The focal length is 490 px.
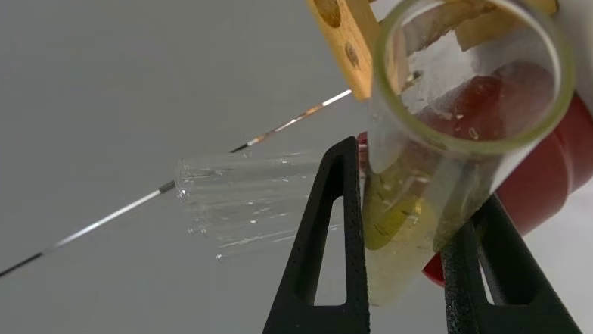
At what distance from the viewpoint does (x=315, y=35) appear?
1.314 ft

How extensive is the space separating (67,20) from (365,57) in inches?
10.60

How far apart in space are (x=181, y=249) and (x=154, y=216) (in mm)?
33

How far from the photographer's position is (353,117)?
0.410m

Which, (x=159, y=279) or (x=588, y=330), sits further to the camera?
(x=159, y=279)

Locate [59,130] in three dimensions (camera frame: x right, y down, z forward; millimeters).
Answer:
(-167, -26, 370)

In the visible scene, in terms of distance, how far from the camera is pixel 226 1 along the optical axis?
385 mm

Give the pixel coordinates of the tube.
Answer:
(398, 221)

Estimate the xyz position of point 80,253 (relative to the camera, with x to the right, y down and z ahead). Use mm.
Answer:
(-157, 64, 378)

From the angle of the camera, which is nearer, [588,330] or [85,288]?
[588,330]

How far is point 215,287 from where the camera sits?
39.7cm

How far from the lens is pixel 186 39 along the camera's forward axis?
38.1 centimetres

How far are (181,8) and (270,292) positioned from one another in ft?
0.762

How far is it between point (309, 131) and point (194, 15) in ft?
0.407

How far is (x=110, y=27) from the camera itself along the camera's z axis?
1.218 ft

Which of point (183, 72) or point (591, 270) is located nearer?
point (591, 270)

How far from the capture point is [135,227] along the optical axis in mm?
383

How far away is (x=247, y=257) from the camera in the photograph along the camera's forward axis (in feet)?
1.312
